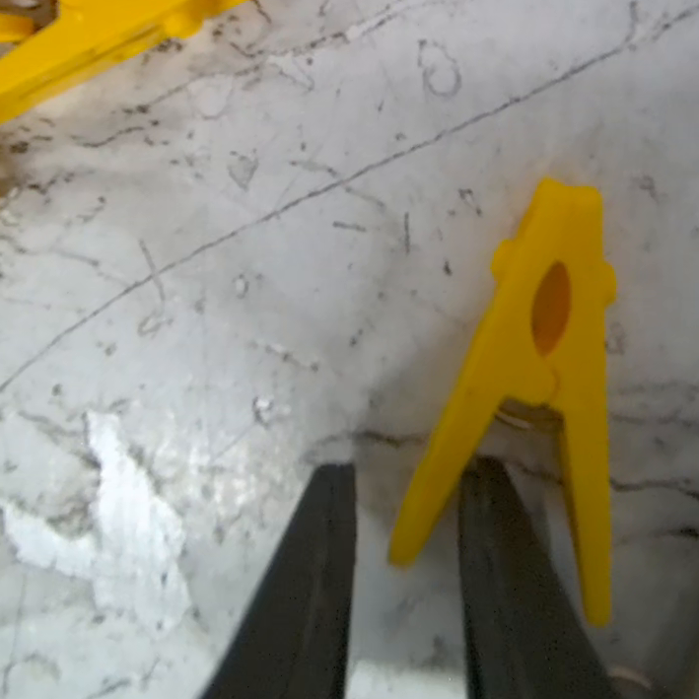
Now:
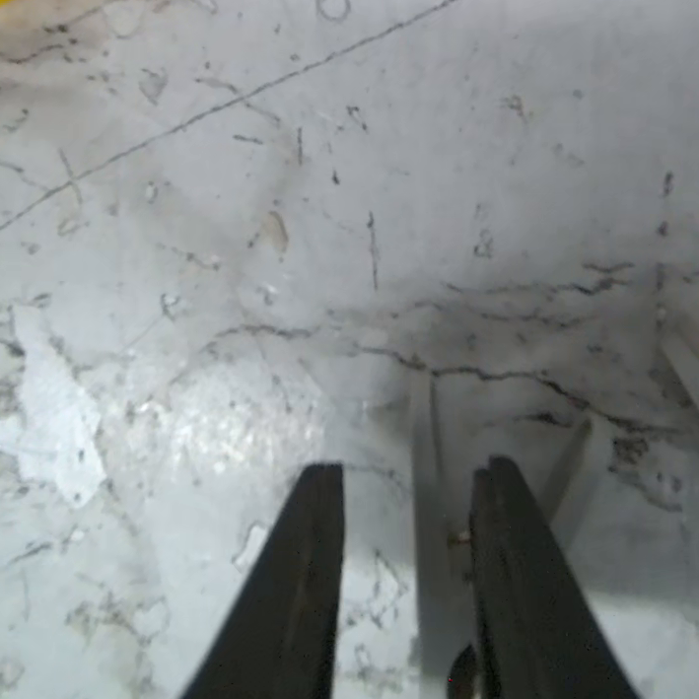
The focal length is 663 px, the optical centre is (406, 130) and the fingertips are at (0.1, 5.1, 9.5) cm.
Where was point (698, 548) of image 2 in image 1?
out of view
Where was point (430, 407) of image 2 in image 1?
[558, 522]
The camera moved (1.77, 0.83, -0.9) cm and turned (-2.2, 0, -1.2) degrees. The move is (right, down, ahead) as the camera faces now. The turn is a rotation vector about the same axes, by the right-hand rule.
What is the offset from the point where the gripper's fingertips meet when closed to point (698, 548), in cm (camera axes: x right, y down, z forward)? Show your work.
Match in image 1: out of view, so can't triangulate
Depth: about 10.6 cm
Right of the camera: about 4.7 cm
Down from the camera: about 6.3 cm
From the fingertips = (right, down, depth) - fingertips = (4.7, 6.3, 10.6) - (0.1, 5.1, 9.5) = (4.6, 1.2, 1.1) cm
Is that point where the fingertips would close? maybe
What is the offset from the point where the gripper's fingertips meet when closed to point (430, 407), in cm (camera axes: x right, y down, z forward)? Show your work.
Match in image 1: (558, 522)
Lens distortion: small
Without the rotation = (558, 522) rotated by (2.2, 0, 1.2) degrees = (547, 491)
Parallax in x = 547 - 430 = 117 px
Pixels from centre = 547 - 406 = 141 px
Depth = (focal length * move right - pixels from centre * move ahead) / parallax = (663 * 1.77 - 141 * (-0.9)) / 117 = (1173.51 - (-126.9)) / 117 = 1300.41 / 117 = 11.1 cm
Right of the camera: about 0.4 cm
Down from the camera: about 4.3 cm
From the fingertips = (right, down, depth) - fingertips = (0.4, 4.3, 11.1) - (0.1, 5.1, 9.5) = (0.3, -0.8, 1.6) cm
Is that point where the fingertips would close? no
